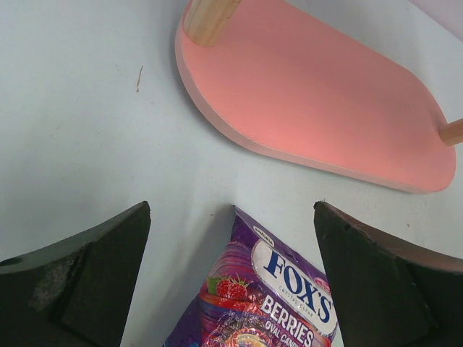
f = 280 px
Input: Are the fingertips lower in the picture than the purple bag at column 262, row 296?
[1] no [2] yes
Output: [1]
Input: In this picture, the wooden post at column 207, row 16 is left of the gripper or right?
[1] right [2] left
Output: [2]
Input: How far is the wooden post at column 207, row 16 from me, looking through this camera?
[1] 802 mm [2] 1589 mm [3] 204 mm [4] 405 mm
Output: [3]
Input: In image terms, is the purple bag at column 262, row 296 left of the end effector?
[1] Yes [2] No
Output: [2]
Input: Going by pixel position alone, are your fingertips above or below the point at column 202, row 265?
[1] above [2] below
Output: [1]
